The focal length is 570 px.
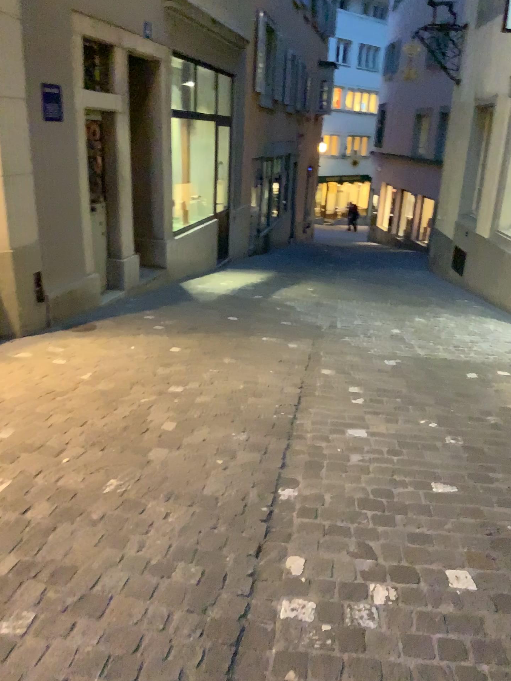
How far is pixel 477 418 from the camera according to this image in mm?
3442

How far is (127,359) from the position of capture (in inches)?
162

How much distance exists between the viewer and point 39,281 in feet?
15.2

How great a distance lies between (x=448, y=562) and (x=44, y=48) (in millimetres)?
4337

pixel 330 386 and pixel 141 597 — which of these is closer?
pixel 141 597

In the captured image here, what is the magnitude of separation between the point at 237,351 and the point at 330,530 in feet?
7.94

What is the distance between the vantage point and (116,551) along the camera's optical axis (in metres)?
2.03

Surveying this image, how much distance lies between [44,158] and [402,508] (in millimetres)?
3722

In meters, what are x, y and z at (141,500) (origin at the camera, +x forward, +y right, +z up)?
(2.36, -0.47, -0.66)

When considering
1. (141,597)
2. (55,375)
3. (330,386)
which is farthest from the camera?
(330,386)

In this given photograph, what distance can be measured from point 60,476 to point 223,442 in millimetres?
831

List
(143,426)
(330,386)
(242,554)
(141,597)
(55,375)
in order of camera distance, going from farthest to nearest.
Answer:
(330,386), (55,375), (143,426), (242,554), (141,597)

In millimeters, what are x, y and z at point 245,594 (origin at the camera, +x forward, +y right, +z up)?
(1901, -34, -841)

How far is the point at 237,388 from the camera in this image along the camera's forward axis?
147 inches

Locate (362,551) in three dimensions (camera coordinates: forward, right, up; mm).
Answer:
(2142, 401, -788)

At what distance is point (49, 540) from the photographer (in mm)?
2066

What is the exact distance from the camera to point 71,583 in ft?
6.12

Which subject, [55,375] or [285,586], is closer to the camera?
[285,586]

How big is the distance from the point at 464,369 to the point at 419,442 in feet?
5.02

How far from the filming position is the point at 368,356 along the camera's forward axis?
4.68 meters

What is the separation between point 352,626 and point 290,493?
81 cm

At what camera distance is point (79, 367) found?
386cm

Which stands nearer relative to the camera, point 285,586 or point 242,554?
point 285,586
